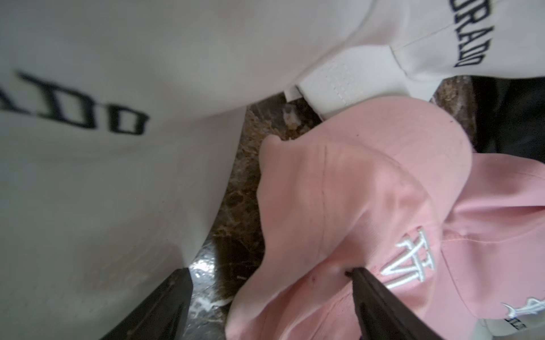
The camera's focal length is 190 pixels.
How far left or right, up or down, and forward or back must the fingertips move to reach the pink cap at (x=360, y=187) (mm)? Right by 37 mm; up by 46 mm; forward by 4 mm.
